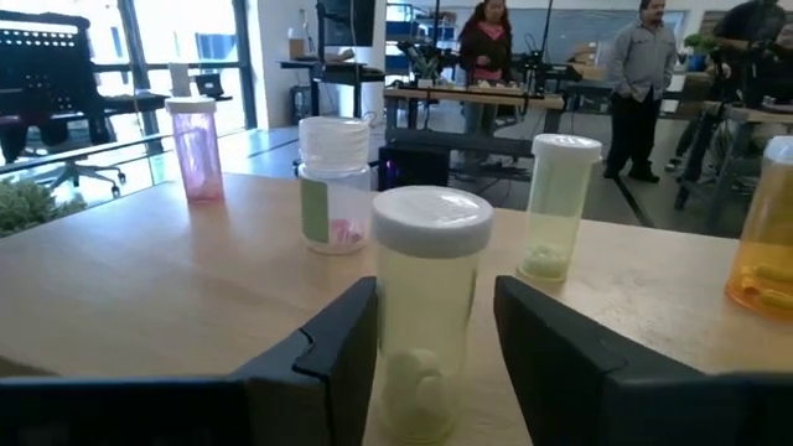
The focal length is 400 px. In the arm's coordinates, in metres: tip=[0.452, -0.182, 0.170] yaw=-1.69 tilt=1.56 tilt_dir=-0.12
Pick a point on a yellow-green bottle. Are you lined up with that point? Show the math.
Yellow-green bottle: pixel (431, 223)
Spot straight below the gripper: (440, 385)
Gap right in the picture ≈ -0.005 m
Gap up in the picture ≈ -0.021 m (measured parallel to the ground, though from here the point appears above the landing spot)
Picture right, in the arm's axes = (cos(yaw), sin(yaw)) = (cos(-1.69), sin(-1.69)) = (-0.119, -0.993)
Picture up, in the arm's axes = (-sin(yaw), cos(yaw)) = (0.993, -0.119)
Move = gap right * picture right + gap up * picture up = -0.005 * (-0.119, -0.993) + (-0.021) * (0.993, -0.119) = (-0.020, 0.007) m
Goal = tip + move = (0.452, -0.182) + (-0.020, 0.007) = (0.432, -0.175) m
Length of the move = sqrt((-0.020)^2 + 0.007^2) = 0.021 m
Lined up (within 0.02 m)? 0.021 >= 0.02, so no
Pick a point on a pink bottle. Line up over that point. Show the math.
Pink bottle: pixel (198, 149)
Spot straight below the gripper: (440, 385)
Gap right in the picture ≈ -0.137 m
Gap up in the picture ≈ 0.149 m
Picture right, in the arm's axes = (cos(yaw), sin(yaw)) = (cos(-1.69), sin(-1.69)) = (-0.119, -0.993)
Picture up, in the arm's axes = (-sin(yaw), cos(yaw)) = (0.993, -0.119)
Move = gap right * picture right + gap up * picture up = -0.137 * (-0.119, -0.993) + 0.149 * (0.993, -0.119) = (0.164, 0.118) m
Goal = tip + move = (0.452, -0.182) + (0.164, 0.118) = (0.616, -0.064) m
Length of the move = sqrt(0.164^2 + 0.118^2) = 0.202 m
Lined up to begin with (within 0.02 m)? 0.202 >= 0.02, so no
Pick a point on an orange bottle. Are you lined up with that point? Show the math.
Orange bottle: pixel (762, 248)
Spot straight below the gripper: (440, 385)
Gap right in the picture ≈ 0.135 m
Gap up in the picture ≈ 0.053 m
Picture right, in the arm's axes = (cos(yaw), sin(yaw)) = (cos(-1.69), sin(-1.69)) = (-0.119, -0.993)
Picture up, in the arm's axes = (-sin(yaw), cos(yaw)) = (0.993, -0.119)
Move = gap right * picture right + gap up * picture up = 0.135 * (-0.119, -0.993) + 0.053 * (0.993, -0.119) = (0.037, -0.140) m
Goal = tip + move = (0.452, -0.182) + (0.037, -0.140) = (0.489, -0.322) m
Length of the move = sqrt(0.037^2 + (-0.140)^2) = 0.145 m
Lined up (within 0.02 m)? 0.145 >= 0.02, so no
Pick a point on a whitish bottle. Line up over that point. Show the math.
Whitish bottle: pixel (335, 186)
Spot straight below the gripper: (440, 385)
Gap right in the picture ≈ -0.042 m
Gap up in the picture ≈ 0.082 m
Picture right, in the arm's axes = (cos(yaw), sin(yaw)) = (cos(-1.69), sin(-1.69)) = (-0.119, -0.993)
Picture up, in the arm's axes = (-sin(yaw), cos(yaw)) = (0.993, -0.119)
Move = gap right * picture right + gap up * picture up = -0.042 * (-0.119, -0.993) + 0.082 * (0.993, -0.119) = (0.086, 0.032) m
Goal = tip + move = (0.452, -0.182) + (0.086, 0.032) = (0.538, -0.150) m
Length of the move = sqrt(0.086^2 + 0.032^2) = 0.092 m
Lined up to begin with (within 0.02 m)? 0.092 >= 0.02, so no
